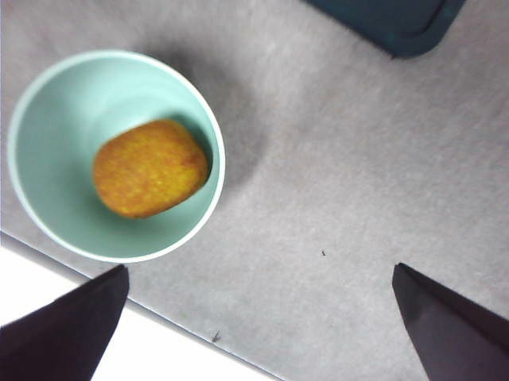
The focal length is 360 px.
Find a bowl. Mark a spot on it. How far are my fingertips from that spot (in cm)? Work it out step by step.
Where the fingertips would meet: at (263, 275), depth ≈ 12.3 cm
Bowl: at (48, 119), depth ≈ 21.8 cm
Ahead = object depth − fingertip depth = 21.8 − 12.3 = 9.5 cm
Right of the fingertips ≈ -13.0 cm
Down from the fingertips ≈ -7.2 cm
Total distance = √(ahead² + right² + down²) = √(9.5² + (-13.0)² + (-7.2)²) = 17.6 cm
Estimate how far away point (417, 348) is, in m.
0.108
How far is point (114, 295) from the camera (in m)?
0.112
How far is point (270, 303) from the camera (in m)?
0.279
